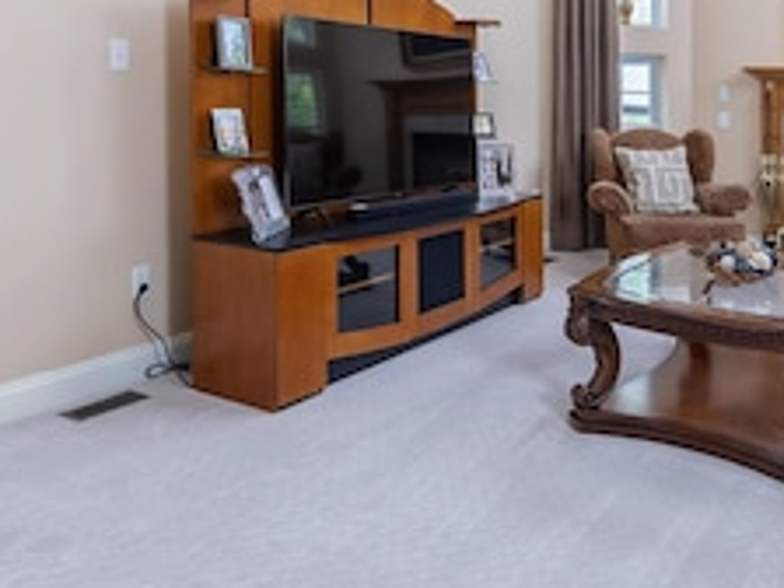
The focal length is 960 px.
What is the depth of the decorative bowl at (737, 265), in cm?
370.3
